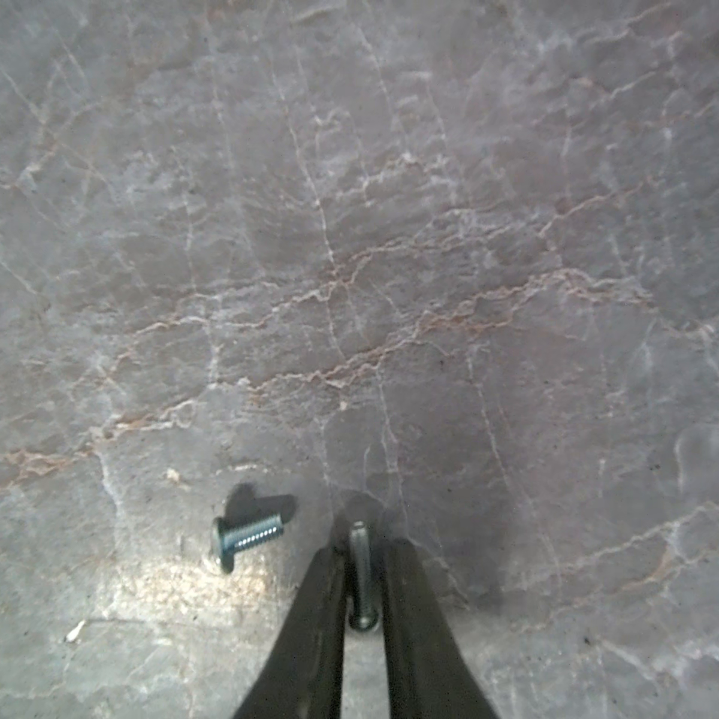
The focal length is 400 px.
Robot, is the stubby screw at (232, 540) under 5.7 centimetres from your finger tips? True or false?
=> true
